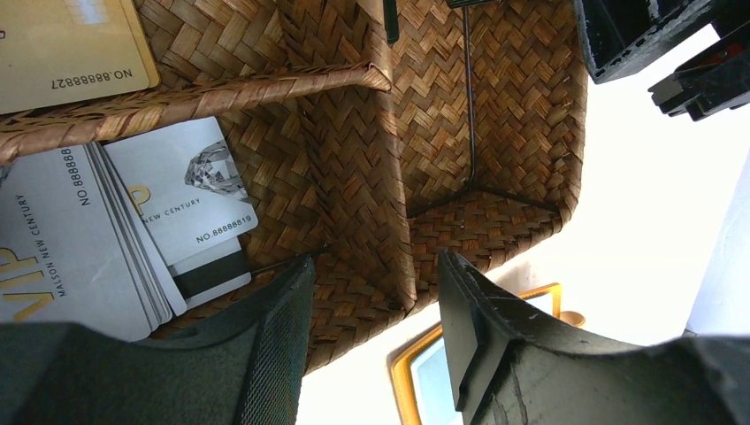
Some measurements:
### Gripper aimed at the pale gold card at pixel <71, 57>, within 2 inches? Answer yes or no.
no

### Is the pale gold card at pixel <71, 57> still farther away than 3.3 inches along the line the tool tip is pointing? Answer yes or no.
no

